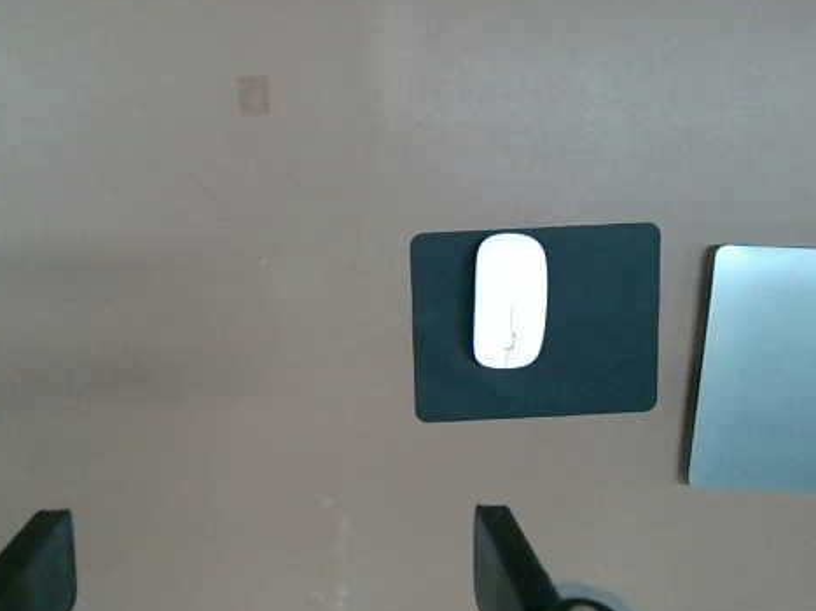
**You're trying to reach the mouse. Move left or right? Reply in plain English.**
Right, no doubt.

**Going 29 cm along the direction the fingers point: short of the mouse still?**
yes

